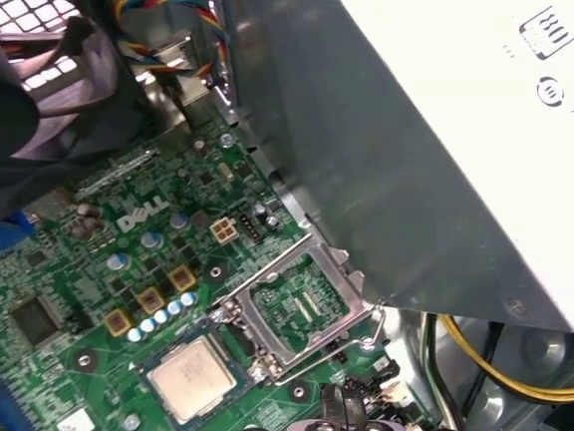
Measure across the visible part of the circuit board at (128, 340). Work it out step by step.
Real size ≈ 15.9 cm
Opposite edges: (22, 410), (301, 228)
Size in pixels = √((301 - 22)² + (410 - 228)²) = 333 px
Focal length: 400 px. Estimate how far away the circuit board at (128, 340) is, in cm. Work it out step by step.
Distance = focal length × real size / size in pixels = 400 × 15.9 / 333 = 19.1 cm
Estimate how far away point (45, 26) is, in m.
0.126
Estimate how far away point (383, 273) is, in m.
0.162
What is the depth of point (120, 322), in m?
0.188
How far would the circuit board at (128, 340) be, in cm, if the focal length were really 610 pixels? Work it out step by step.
Distance = focal length × real size / size in pixels = 610 × 15.9 / 333 = 29.1 cm
